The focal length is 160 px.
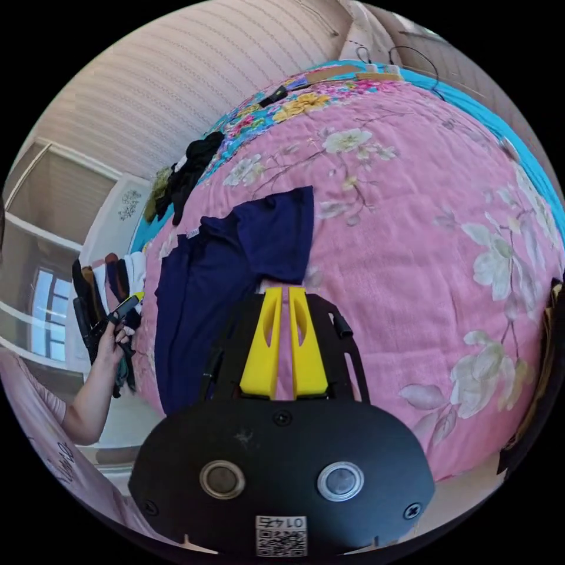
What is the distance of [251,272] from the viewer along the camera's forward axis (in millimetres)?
260

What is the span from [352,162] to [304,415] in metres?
0.319

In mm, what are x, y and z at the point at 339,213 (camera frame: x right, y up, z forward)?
(79, 105, 210)

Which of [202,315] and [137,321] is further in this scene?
[137,321]

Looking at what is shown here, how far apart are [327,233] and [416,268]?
0.122 m

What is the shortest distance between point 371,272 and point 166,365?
0.514 meters

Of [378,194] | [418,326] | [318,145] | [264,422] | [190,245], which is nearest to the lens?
[264,422]

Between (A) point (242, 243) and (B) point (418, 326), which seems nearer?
(B) point (418, 326)

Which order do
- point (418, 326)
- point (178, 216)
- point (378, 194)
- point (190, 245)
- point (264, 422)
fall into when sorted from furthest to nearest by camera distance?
point (178, 216), point (190, 245), point (378, 194), point (418, 326), point (264, 422)

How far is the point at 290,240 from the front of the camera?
0.237m

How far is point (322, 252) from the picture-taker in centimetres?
21.1

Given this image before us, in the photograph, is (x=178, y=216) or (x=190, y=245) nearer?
(x=190, y=245)

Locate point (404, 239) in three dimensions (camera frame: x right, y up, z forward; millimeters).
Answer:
(142, 58, 157)

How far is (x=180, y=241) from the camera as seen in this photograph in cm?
43.1

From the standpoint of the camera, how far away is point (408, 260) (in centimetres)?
15.1

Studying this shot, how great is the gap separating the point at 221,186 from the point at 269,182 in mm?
199

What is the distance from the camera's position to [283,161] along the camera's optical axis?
0.289m

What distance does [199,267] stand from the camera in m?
0.362

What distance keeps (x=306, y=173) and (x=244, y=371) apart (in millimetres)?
310

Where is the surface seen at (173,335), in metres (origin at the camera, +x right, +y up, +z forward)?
(-0.286, -0.121, 0.363)

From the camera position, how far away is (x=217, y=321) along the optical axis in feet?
0.944

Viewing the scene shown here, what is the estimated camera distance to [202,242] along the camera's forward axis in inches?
14.70

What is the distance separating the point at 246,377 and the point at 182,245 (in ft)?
1.613
